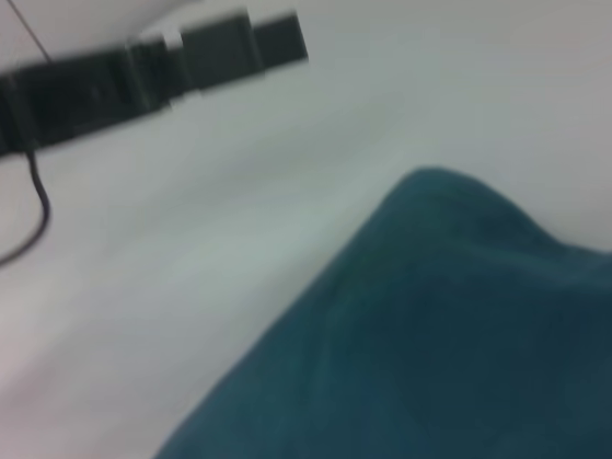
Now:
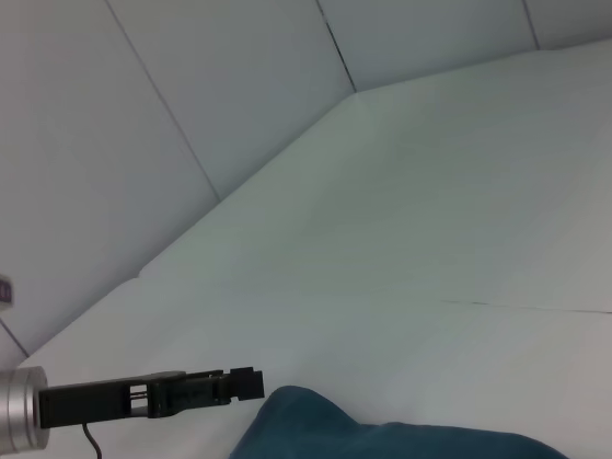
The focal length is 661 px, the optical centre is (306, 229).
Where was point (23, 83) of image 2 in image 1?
out of view
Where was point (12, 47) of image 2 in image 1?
out of view
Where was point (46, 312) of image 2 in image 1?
[89, 34]
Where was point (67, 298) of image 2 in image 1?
[115, 20]
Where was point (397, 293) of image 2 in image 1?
[594, 57]
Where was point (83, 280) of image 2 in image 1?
[135, 0]
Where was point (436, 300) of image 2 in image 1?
out of view
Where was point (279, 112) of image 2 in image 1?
out of view
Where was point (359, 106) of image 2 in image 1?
out of view
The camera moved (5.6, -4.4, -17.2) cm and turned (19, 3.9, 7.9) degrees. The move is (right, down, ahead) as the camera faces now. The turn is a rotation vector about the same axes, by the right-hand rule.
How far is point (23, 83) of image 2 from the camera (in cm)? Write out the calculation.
In image 1: out of view, so can't triangulate
Depth ≈ 90.7 cm
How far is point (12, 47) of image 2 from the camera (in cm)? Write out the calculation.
In image 1: out of view, so can't triangulate
Depth ≈ 89.7 cm
